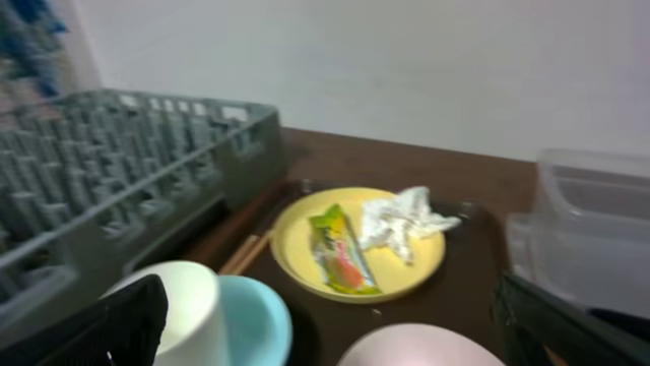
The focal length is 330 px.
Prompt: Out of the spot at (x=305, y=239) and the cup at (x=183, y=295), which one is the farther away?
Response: The spot at (x=305, y=239)

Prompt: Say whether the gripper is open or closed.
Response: The gripper is open, with its fingers spread wide apart.

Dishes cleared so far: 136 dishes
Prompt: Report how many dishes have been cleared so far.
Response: So far, 136 dishes have been cleared.

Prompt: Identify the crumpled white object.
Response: It looks like a used tissue or paper napkin.

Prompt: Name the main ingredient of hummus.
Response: Chickpeas

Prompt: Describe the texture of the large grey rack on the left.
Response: It has rows of upright prongs and an openwork, slotted side.

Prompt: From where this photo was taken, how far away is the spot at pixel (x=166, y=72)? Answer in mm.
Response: About 818 mm

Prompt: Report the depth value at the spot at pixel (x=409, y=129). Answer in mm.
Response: About 609 mm

